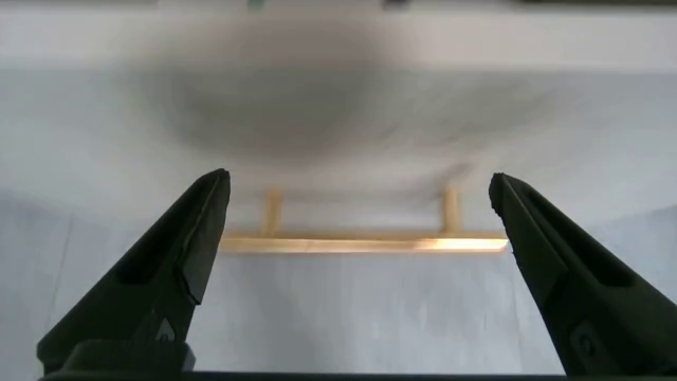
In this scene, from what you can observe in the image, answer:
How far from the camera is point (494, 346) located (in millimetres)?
567

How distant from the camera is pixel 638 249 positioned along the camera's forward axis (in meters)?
0.589
